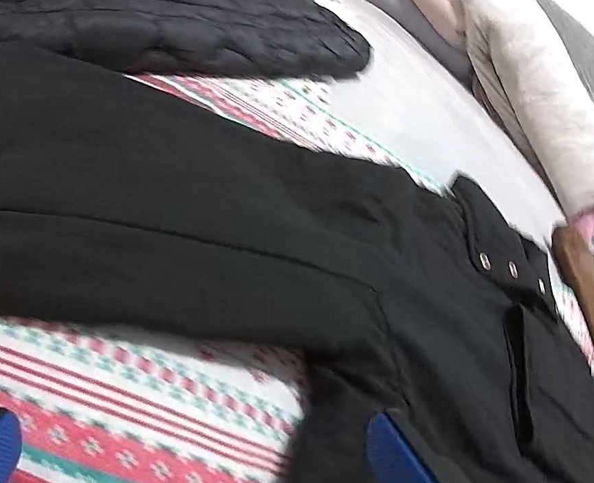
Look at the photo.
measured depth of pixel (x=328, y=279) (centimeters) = 22.5
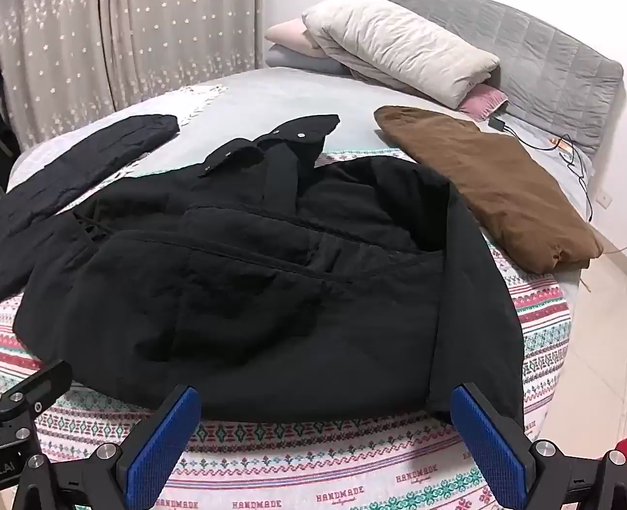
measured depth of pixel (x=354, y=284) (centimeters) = 27.0
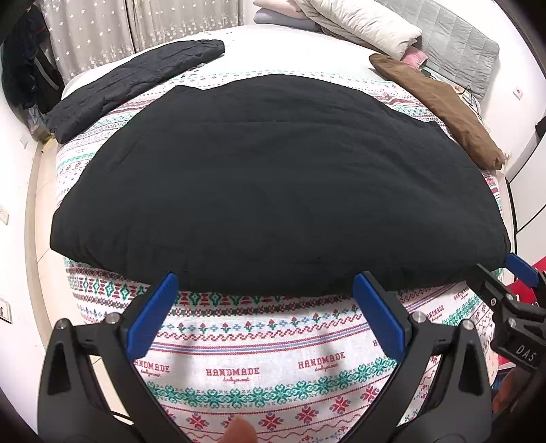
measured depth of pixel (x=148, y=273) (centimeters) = 14.7
